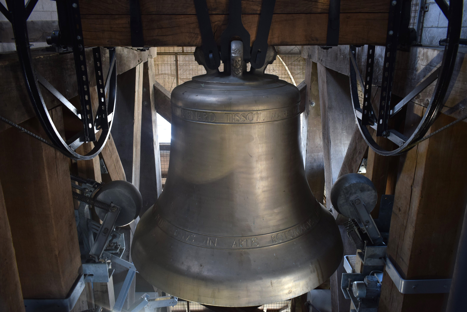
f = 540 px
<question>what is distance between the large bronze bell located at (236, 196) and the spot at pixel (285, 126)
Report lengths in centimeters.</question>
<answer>approximately 49.1cm</answer>
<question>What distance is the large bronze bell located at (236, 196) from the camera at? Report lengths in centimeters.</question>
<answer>approximately 304.5cm</answer>
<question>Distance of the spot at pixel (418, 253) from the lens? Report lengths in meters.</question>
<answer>approximately 3.592m</answer>
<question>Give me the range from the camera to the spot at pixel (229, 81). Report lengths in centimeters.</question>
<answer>approximately 290.8cm</answer>
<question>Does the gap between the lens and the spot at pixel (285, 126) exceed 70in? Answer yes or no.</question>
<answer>yes</answer>
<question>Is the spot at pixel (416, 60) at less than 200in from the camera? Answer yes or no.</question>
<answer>yes</answer>
